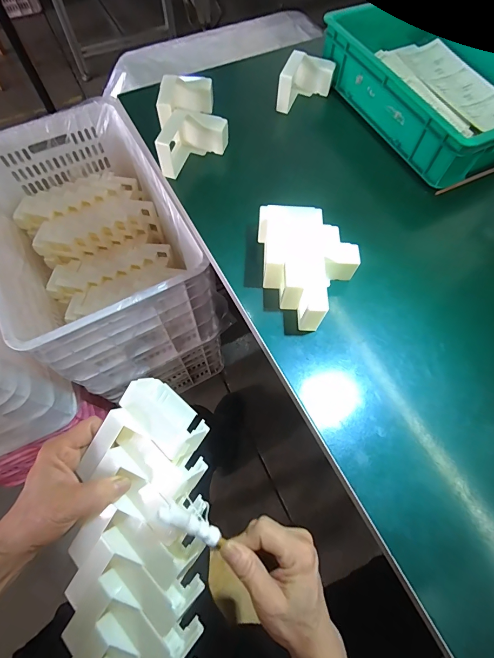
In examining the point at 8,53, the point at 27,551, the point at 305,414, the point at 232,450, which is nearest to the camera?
the point at 27,551

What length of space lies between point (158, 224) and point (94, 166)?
22.9cm

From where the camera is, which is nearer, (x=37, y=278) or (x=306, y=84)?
(x=306, y=84)

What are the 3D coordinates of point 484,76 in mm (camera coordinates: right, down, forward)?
(407, -433, 576)

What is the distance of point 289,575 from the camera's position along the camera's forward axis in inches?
10.79

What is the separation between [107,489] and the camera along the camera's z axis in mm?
275

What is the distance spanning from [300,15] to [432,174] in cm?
80.2

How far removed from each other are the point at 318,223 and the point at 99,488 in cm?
35.5

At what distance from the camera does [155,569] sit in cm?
27.2

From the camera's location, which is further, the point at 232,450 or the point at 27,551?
the point at 232,450

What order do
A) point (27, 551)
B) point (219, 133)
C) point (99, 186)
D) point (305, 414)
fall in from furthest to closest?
point (99, 186) > point (219, 133) > point (305, 414) > point (27, 551)

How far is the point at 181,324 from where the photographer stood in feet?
2.42

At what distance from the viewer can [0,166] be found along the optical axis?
76.9cm

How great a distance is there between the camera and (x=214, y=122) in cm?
48.2

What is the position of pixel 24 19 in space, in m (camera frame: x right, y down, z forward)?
(-1.258, -1.749, 1.896)

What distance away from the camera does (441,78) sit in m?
0.58

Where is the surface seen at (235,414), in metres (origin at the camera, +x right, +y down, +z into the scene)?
(-0.035, 0.266, 1.050)

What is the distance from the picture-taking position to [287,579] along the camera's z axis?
0.897ft

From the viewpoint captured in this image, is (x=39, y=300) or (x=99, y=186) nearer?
(x=39, y=300)

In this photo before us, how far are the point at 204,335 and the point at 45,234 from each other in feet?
1.48

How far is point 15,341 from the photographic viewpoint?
537 millimetres

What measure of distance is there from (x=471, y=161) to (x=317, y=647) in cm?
57.9

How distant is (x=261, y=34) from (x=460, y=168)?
73.5cm
